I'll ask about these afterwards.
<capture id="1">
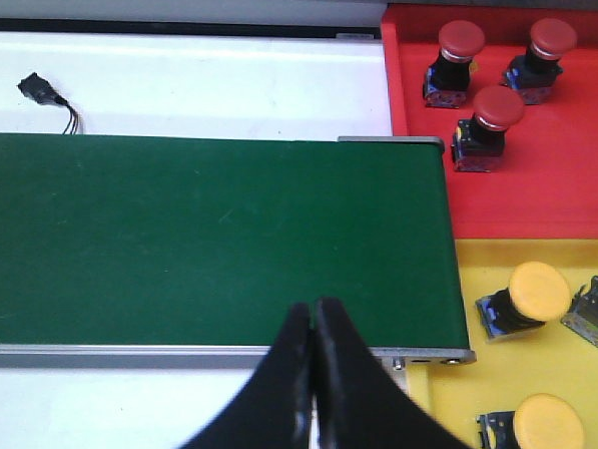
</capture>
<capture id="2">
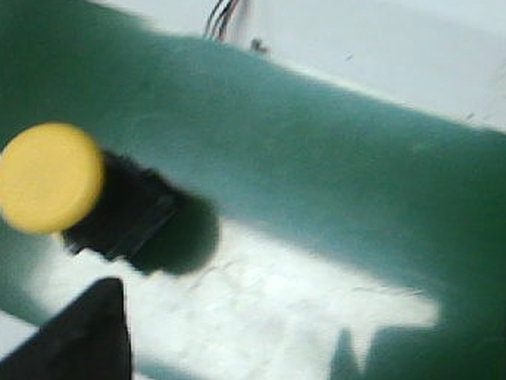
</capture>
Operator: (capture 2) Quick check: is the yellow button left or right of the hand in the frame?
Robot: Left.
